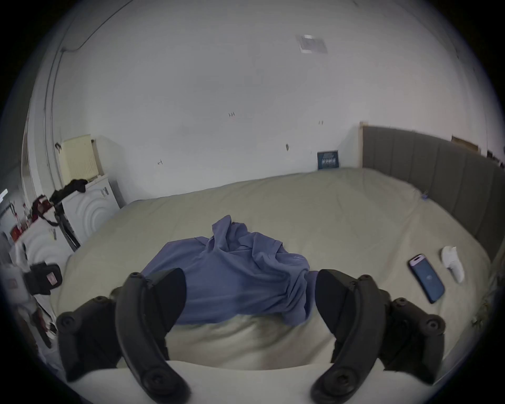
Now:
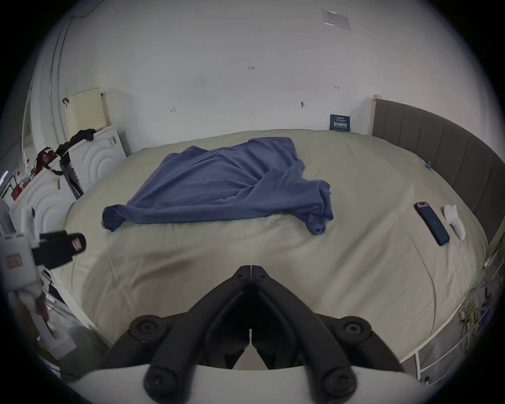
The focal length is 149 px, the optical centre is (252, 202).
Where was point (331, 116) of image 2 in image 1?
[319, 154]
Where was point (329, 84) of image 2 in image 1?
[313, 120]
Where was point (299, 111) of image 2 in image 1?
[285, 154]
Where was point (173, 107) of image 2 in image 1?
[161, 159]
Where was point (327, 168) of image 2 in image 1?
[312, 237]
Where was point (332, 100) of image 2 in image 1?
[317, 136]
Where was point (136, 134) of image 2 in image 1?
[128, 184]
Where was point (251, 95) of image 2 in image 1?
[234, 144]
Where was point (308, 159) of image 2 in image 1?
[292, 226]
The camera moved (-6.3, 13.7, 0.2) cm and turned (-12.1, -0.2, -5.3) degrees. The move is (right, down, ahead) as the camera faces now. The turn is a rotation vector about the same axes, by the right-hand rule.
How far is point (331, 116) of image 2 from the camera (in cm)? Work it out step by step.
Match in image 1: (319, 154)
Lens distortion: too large to triangulate
Estimated depth ≈ 90.4 cm
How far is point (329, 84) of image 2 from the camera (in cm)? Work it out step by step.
Match in image 1: (313, 120)
Lens distortion: too large to triangulate
Estimated depth ≈ 75.8 cm
